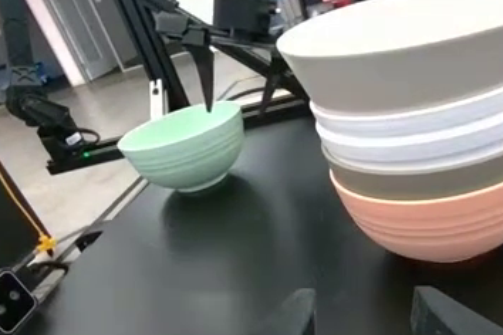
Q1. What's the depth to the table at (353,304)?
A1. The z-distance from the camera to the table at (353,304) is 31.6 centimetres.

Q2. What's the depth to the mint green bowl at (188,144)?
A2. The z-distance from the camera to the mint green bowl at (188,144) is 48.8 centimetres.

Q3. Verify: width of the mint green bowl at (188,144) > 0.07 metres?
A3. yep

